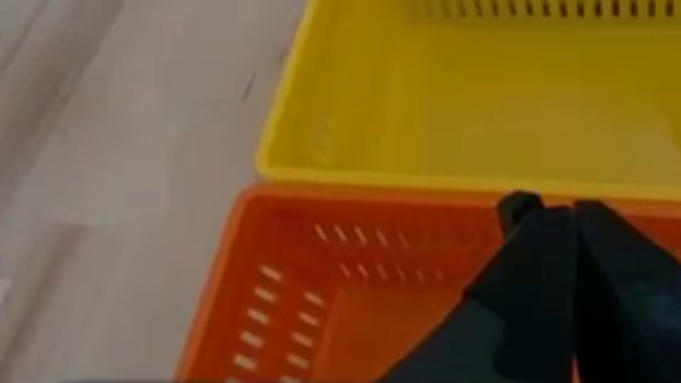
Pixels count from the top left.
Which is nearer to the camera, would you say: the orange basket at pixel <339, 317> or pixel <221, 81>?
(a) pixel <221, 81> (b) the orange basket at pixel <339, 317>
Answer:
b
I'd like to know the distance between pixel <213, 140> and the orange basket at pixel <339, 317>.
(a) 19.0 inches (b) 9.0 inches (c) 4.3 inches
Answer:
c
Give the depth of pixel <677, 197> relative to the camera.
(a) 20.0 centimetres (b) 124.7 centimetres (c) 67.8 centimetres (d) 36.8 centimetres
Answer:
a
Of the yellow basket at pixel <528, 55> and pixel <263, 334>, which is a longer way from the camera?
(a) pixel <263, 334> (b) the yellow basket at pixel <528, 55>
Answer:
b
